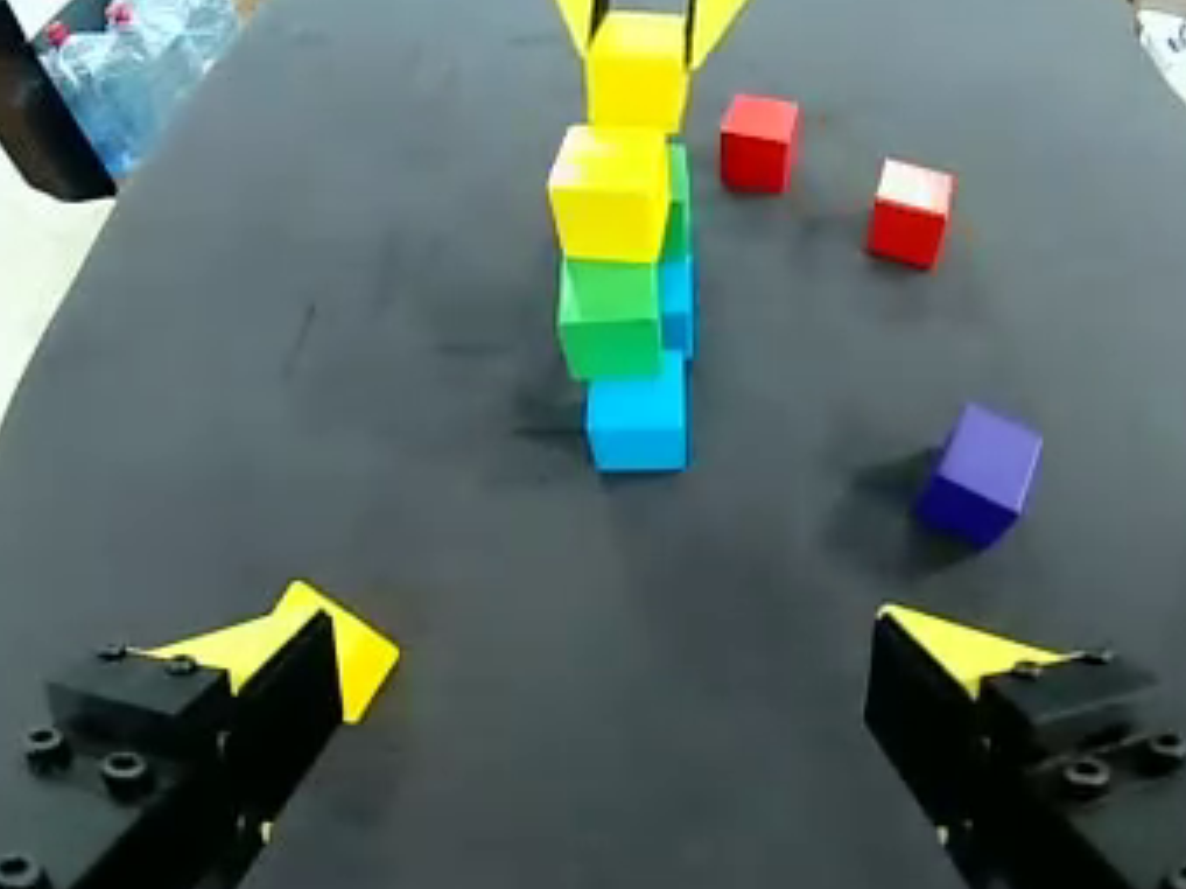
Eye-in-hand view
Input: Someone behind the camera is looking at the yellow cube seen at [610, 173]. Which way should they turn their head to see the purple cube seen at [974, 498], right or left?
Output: Right.
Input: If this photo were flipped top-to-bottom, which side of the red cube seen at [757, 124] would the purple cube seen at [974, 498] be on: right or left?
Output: Right.
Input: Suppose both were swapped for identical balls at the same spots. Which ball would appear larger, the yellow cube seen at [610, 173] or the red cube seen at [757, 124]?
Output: The yellow cube.
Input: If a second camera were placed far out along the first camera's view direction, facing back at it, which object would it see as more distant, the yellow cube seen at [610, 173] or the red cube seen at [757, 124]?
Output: The yellow cube.
